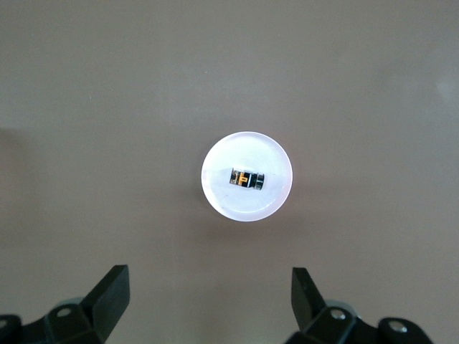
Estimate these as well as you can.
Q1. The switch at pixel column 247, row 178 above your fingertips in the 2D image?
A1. Yes.

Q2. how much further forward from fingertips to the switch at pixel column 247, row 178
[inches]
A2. 15.4 in in the pointing direction.

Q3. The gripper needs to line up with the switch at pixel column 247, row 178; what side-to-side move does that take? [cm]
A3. Probably 4.7 cm right.

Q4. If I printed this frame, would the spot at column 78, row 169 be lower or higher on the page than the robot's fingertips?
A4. The spot at column 78, row 169 is higher in the frame.

